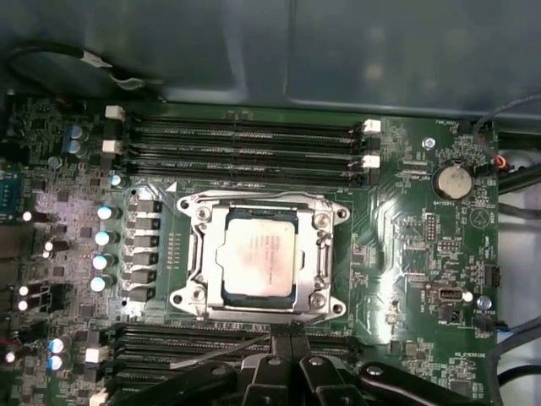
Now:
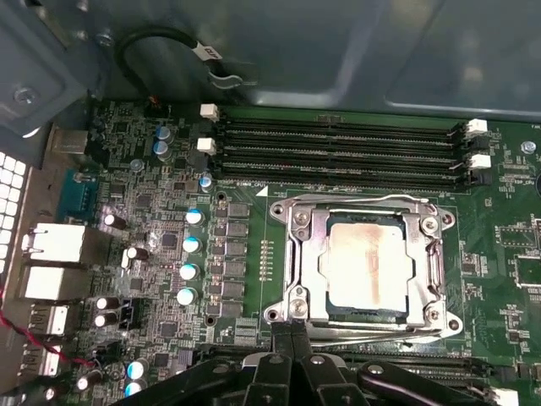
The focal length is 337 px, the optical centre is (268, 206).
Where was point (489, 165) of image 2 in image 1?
[377, 165]
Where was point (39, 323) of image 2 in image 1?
out of view
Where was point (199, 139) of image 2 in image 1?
[104, 142]
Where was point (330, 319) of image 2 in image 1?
[226, 304]
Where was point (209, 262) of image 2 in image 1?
[122, 252]
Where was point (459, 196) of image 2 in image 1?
[356, 191]
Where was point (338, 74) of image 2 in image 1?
[232, 77]
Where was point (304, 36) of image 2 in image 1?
[182, 48]
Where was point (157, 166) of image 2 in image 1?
[74, 162]
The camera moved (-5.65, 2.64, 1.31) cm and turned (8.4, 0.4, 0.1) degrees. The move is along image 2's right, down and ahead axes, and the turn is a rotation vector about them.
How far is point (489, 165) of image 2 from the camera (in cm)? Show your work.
Match in image 1: (377, 165)
Lens distortion: small
Corrected for the turn = (377, 165) rotated by (-8.4, -0.4, -0.1) degrees = (374, 214)
Shift in x = 374 - 489 = -115 px
Pixels from centre = 374 - 268 = 106 px
Depth = (focal length · move right - pixels from centre · move ahead) / shift = (337 · (-5.65) - 106 · 1.31) / (-115) = (-1904.05 - 138.86) / (-115) = -2042.91 / (-115) = 17.8 cm
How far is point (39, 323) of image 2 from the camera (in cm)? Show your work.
Match in image 1: out of view, so can't triangulate
Depth ≈ 15.7 cm
